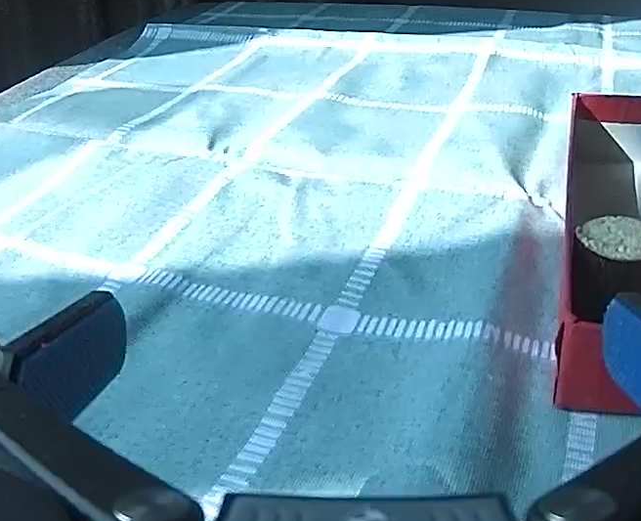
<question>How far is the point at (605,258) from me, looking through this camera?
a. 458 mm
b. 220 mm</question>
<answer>b.</answer>
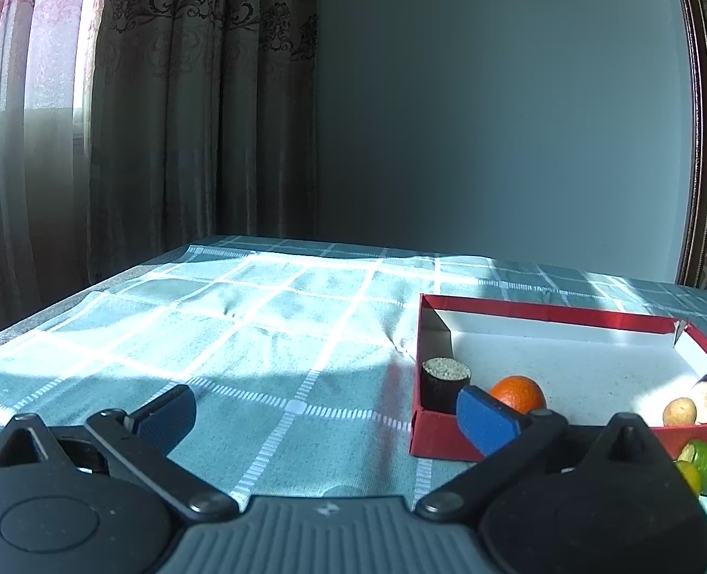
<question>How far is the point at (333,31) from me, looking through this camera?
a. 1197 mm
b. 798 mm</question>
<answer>a.</answer>
